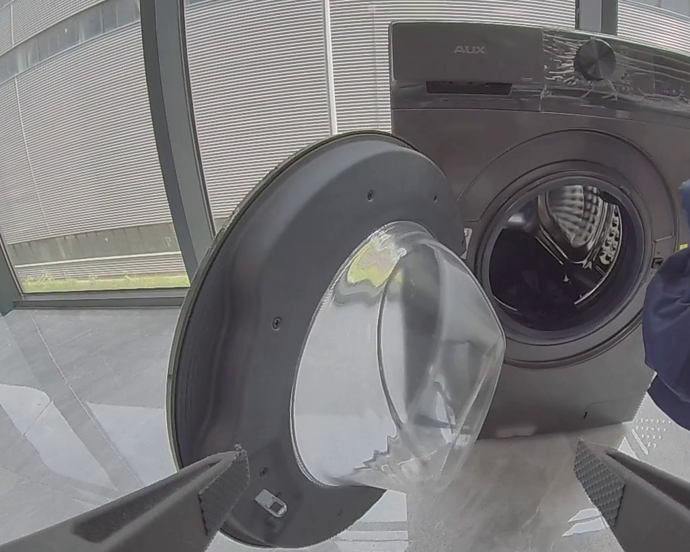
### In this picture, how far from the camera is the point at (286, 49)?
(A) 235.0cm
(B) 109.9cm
B

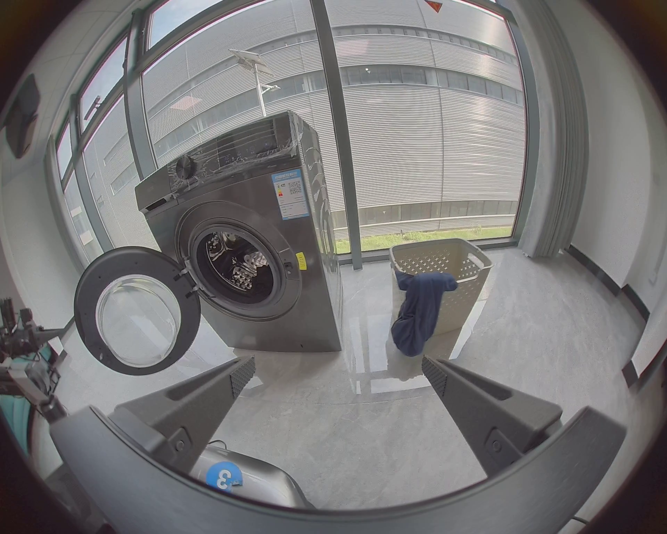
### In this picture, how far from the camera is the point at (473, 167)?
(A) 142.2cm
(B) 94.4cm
B

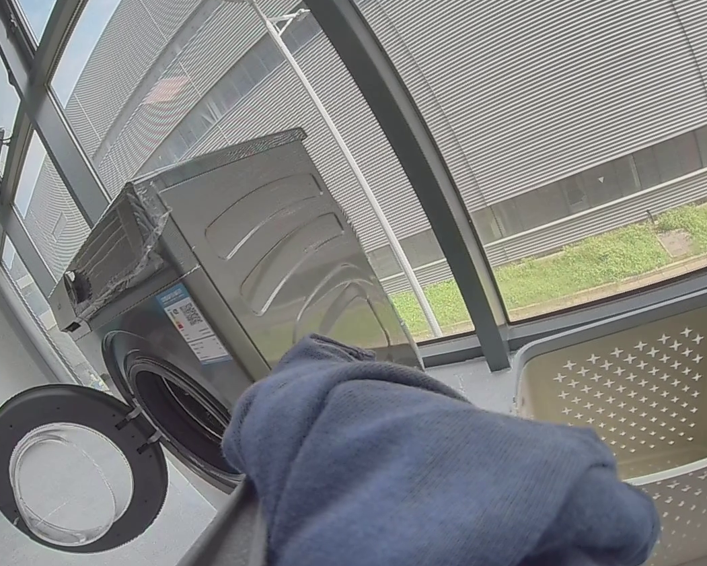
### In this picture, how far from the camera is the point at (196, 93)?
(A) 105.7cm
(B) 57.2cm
A

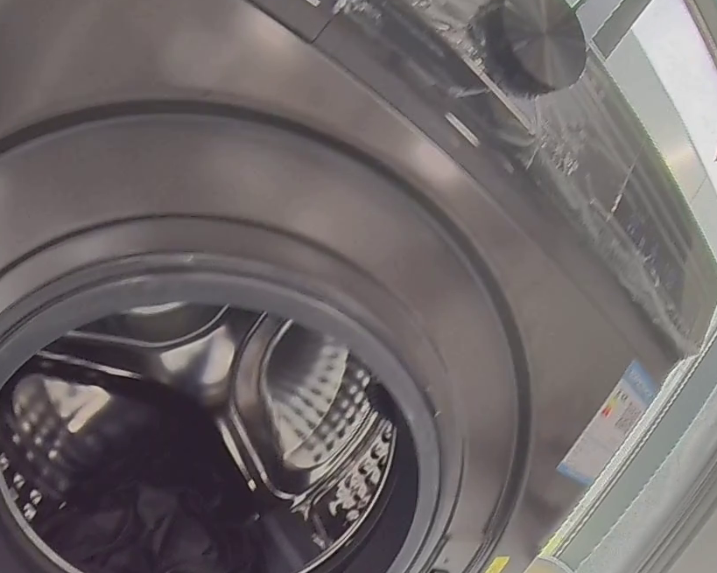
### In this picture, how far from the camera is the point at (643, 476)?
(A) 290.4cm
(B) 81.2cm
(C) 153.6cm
C

